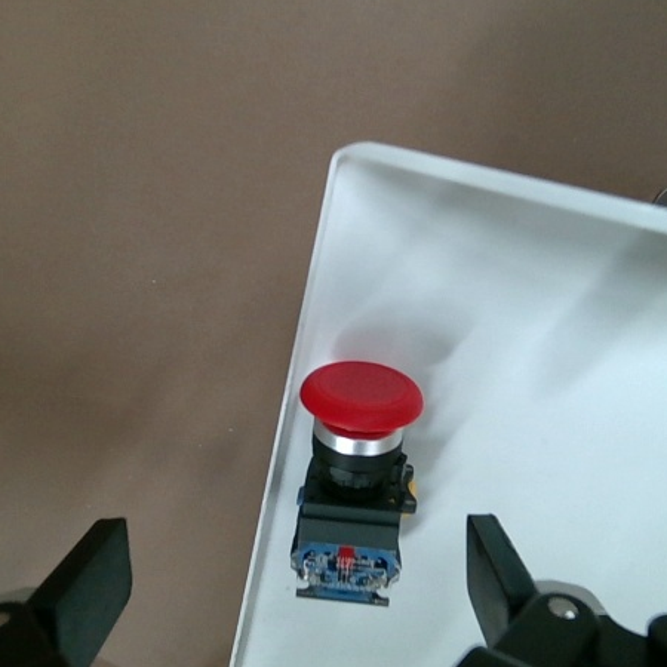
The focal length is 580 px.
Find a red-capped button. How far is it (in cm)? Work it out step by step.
Position in the image: (363, 400)
Edge pixels: (301, 400), (423, 400)
Size in pixels = 423 − 301 = 122 px
Physical size ≈ 4.0 cm
Depth = focal length × physical size / size in pixels = 580 × 4.0 / 122 = 19.0 cm
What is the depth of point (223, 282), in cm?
35.3
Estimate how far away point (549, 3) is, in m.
0.292
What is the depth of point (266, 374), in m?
0.371
